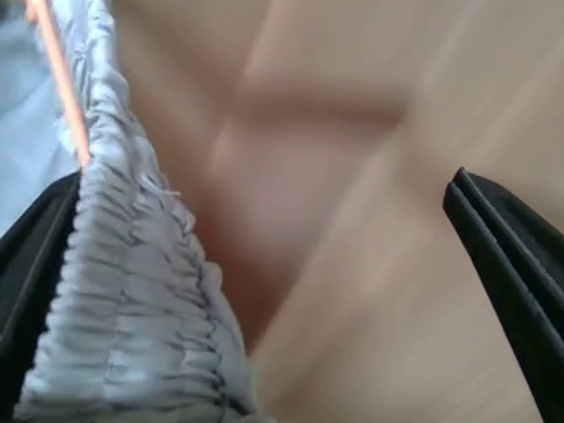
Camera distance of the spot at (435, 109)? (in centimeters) 39.9 cm
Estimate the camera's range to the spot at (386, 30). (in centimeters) 35.9 cm
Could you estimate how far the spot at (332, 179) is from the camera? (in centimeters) 44.7 cm
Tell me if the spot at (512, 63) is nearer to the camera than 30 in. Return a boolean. true
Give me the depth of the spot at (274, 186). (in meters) 0.456 m
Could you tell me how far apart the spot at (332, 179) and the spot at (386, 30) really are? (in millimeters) 139 mm
